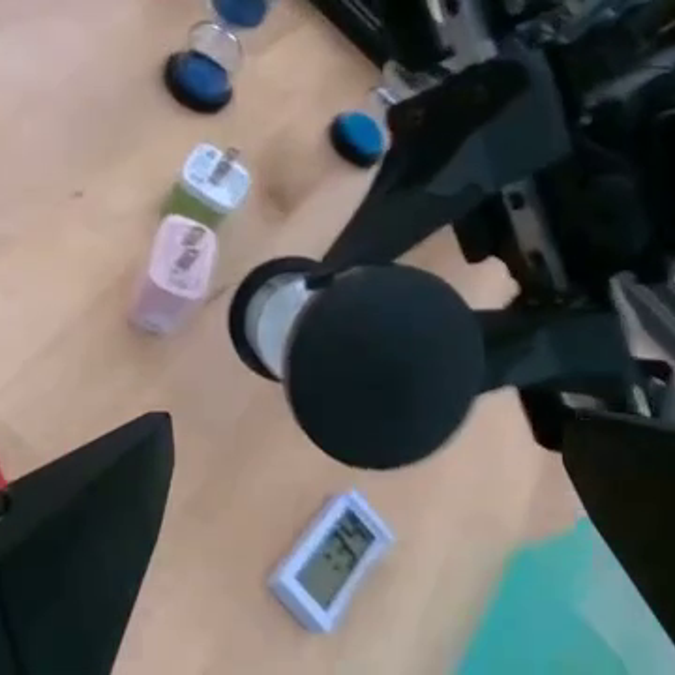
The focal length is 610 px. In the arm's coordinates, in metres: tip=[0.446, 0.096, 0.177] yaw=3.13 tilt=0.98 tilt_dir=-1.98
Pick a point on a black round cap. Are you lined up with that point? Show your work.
Black round cap: pixel (387, 349)
Going straight down, the gripper lands at: (116, 577)
Gap right in the picture ≈ 0.011 m
Gap up in the picture ≈ 0.026 m
Picture right, in the arm's axes = (cos(yaw), sin(yaw)) = (cos(3.13), sin(3.13)) = (-1.000, 0.012)
Picture up, in the arm's axes = (-sin(yaw), cos(yaw)) = (-0.012, -1.000)
Move = gap right × picture right + gap up × picture up = 0.011 × (-1.000, 0.012) + 0.026 × (-0.012, -1.000) = (-0.011, -0.026) m
New position = tip + move = (0.446, 0.096) + (-0.011, -0.026) = (0.435, 0.070) m
Distance to move = √((-0.011)² + (-0.026)²) = 0.028 m
Lined up (within 0.02 m)? 0.028 ≥ 0.02, so no
